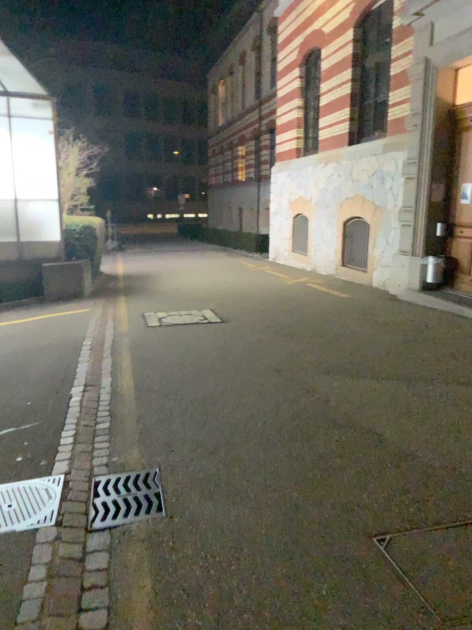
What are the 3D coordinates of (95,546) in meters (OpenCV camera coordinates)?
(-0.64, 1.10, 2.43)

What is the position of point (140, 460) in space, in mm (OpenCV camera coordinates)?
(-588, 942, 3252)

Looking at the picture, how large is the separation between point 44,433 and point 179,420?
94 centimetres

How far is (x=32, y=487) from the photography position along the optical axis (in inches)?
114

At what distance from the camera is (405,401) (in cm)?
407

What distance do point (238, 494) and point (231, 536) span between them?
14.6 inches

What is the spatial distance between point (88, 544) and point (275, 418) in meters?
1.72

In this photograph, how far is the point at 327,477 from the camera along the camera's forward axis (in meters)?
2.96

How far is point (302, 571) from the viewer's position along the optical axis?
2.20 metres

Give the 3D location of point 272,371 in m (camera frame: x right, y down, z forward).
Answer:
(0.36, 0.60, 4.97)

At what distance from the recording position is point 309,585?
6.94 ft

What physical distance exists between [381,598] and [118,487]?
1514 mm

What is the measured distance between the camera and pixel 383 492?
9.16ft

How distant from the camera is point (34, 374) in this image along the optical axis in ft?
16.0

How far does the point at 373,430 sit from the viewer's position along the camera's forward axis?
356cm

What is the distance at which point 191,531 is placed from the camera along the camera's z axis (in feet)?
8.19
